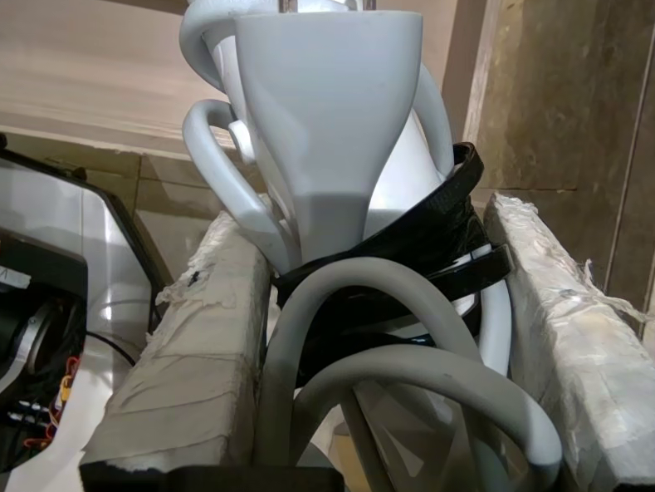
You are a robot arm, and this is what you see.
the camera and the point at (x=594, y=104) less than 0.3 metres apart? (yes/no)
no

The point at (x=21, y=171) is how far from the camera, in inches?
26.8 inches

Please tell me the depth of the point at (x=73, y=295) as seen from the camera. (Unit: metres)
0.722 metres

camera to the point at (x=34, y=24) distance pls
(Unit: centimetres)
65.0 centimetres

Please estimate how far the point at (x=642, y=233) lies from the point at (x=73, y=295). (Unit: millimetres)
678 millimetres

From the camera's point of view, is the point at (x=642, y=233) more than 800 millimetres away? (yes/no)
no

